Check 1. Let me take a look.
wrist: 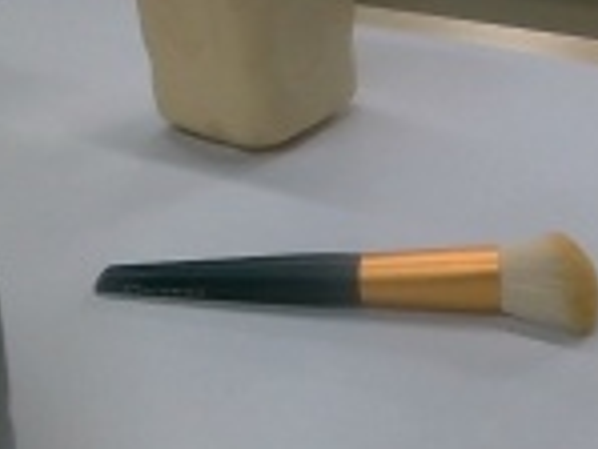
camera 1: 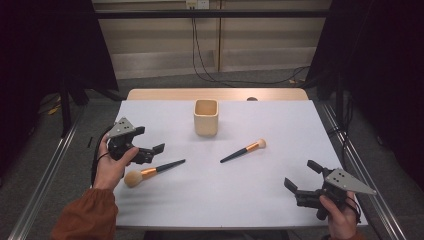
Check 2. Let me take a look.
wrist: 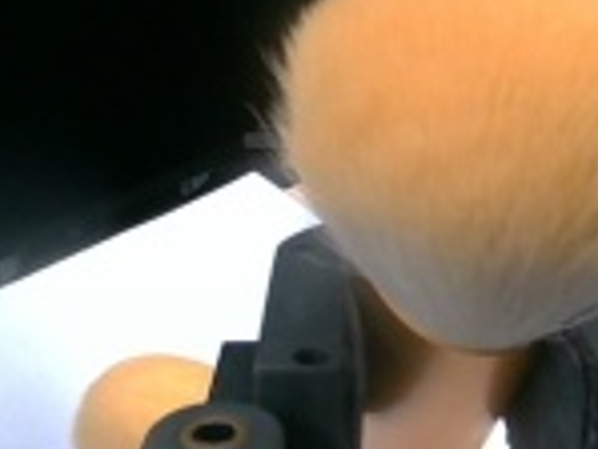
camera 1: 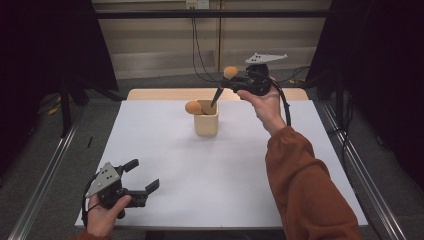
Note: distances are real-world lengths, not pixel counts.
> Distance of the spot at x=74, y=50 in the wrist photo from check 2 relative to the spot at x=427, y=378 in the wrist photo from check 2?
0.90m
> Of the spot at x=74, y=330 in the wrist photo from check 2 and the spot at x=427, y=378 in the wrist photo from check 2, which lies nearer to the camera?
the spot at x=427, y=378 in the wrist photo from check 2
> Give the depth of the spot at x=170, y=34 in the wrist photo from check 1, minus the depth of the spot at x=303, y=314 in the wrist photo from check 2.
0.31m
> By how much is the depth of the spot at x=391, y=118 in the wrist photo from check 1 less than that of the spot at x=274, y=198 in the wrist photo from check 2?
0.14m
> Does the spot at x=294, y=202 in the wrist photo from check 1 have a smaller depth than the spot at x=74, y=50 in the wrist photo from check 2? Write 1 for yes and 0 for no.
1
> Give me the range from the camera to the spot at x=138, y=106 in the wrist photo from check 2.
1.00m
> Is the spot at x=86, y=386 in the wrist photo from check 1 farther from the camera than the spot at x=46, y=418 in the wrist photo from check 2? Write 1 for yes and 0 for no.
0
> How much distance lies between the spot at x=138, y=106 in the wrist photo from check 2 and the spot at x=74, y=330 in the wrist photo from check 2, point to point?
0.55m
